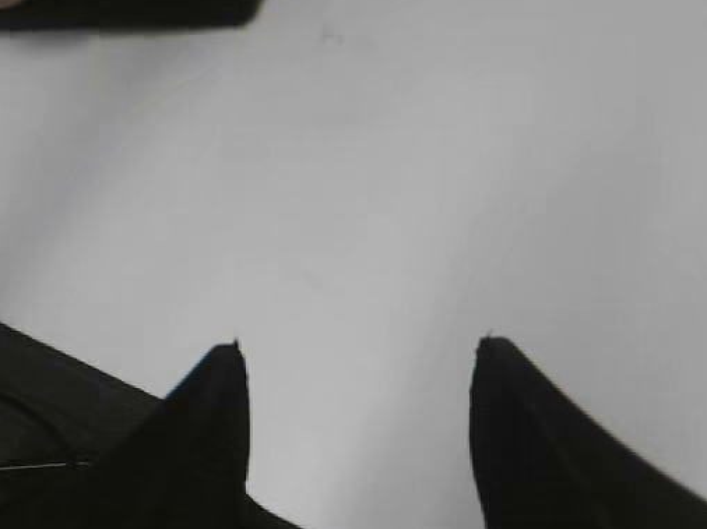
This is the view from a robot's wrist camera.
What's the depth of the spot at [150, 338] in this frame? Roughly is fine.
It's roughly 38 cm from the lens.
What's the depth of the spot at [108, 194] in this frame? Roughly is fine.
It's roughly 42 cm from the lens.
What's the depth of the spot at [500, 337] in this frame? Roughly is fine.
It's roughly 37 cm from the lens.
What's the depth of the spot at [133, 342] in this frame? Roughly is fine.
It's roughly 38 cm from the lens.
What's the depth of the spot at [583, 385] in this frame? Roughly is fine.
It's roughly 36 cm from the lens.
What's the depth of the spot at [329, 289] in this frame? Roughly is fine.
It's roughly 39 cm from the lens.
